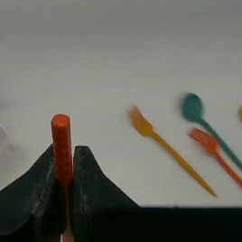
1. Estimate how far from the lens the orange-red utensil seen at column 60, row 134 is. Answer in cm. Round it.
That's 10 cm.
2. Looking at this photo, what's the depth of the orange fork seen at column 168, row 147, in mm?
It's 518 mm away.
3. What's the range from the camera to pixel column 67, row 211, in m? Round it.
Its depth is about 0.12 m.
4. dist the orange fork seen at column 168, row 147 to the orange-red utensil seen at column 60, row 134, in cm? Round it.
43 cm
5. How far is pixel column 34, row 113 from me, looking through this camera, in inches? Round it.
Depth: 18 in.
